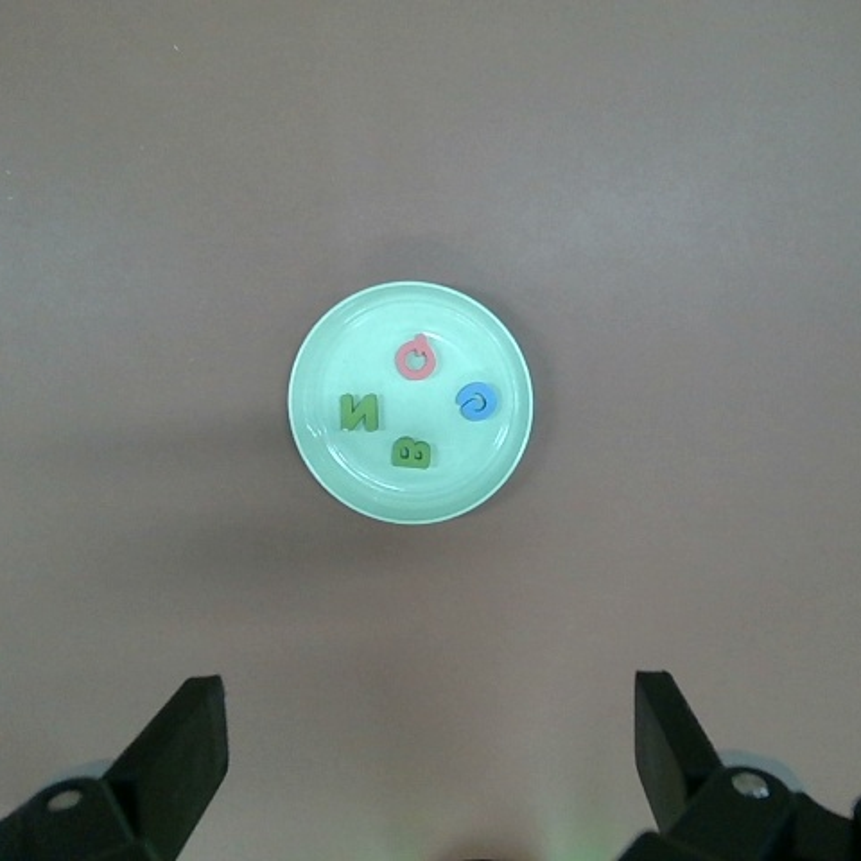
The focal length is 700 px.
* **the mint green plate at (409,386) left or right of hand:** left
* **the mint green plate range from camera:** 58.0 cm
